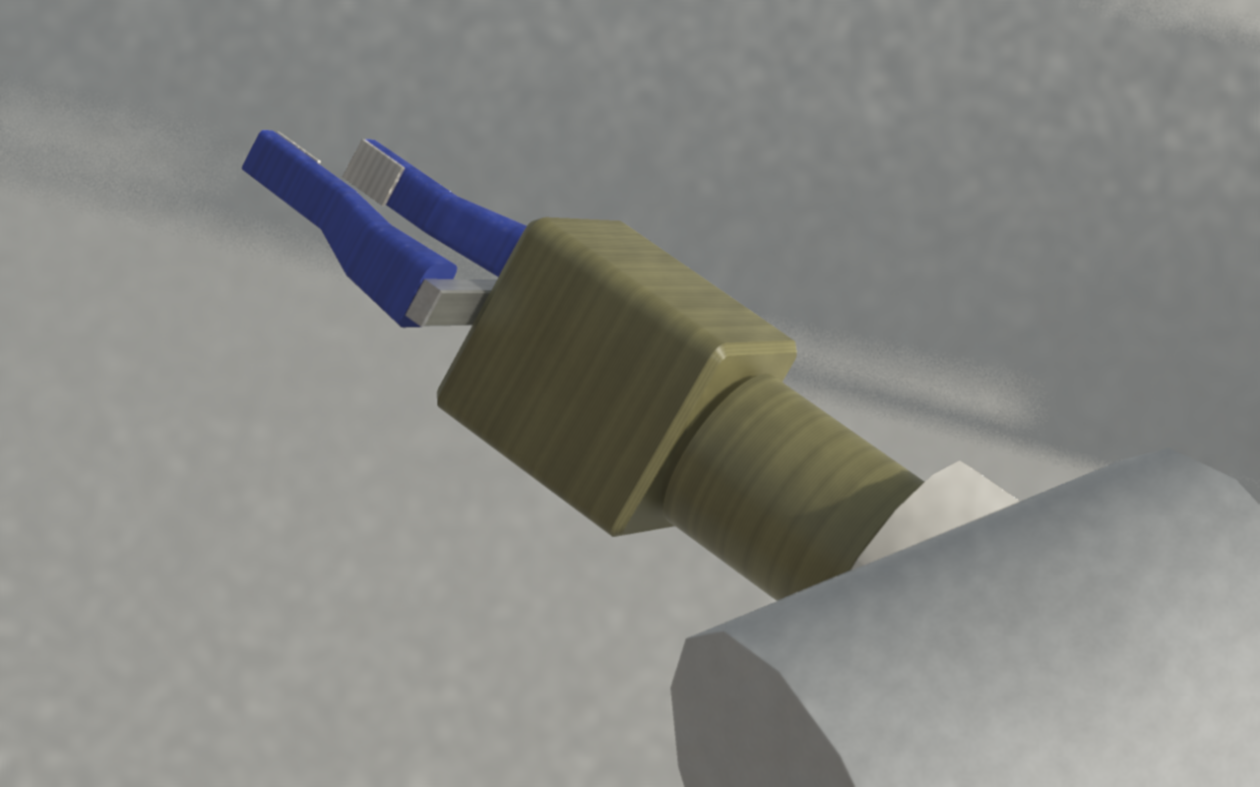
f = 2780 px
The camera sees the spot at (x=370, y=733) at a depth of 98.9 centimeters.
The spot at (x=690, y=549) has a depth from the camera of 105.4 centimeters.
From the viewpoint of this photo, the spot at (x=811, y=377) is 112.0 centimeters away.
